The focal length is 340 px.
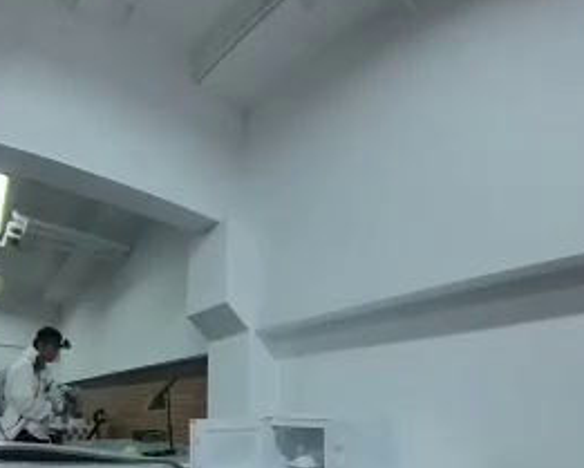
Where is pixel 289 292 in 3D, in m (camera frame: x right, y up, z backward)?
(-0.009, -0.292, -1.733)

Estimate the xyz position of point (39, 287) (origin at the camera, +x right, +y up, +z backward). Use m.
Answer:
(-4.363, -0.659, -4.953)

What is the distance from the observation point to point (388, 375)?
1.366 metres

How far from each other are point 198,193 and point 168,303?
47.32 inches

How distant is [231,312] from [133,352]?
75.14 inches

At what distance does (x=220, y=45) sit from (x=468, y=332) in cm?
221.0

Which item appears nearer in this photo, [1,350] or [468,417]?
[468,417]

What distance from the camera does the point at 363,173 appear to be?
1.679 metres

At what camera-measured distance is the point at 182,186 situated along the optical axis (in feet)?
6.449

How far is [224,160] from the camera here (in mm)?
2324

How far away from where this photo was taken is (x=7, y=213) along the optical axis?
9.862 feet

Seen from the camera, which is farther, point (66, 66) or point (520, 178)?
point (66, 66)

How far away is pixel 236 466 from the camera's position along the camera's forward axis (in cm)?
107.8

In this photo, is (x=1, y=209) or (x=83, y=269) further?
(x=83, y=269)

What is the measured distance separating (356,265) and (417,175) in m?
0.459

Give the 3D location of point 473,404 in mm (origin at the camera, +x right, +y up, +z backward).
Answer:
(702, -582, -1091)

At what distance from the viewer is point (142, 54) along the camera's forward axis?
2148 mm

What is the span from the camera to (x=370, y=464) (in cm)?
100.7

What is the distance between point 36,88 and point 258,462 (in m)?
2.112

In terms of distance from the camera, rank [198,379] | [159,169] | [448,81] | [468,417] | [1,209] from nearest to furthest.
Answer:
[468,417] < [448,81] < [159,169] < [198,379] < [1,209]

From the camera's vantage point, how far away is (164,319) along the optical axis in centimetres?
273.1

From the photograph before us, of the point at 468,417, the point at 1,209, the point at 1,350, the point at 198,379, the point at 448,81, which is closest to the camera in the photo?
the point at 468,417

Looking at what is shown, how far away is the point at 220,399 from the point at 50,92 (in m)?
1.944
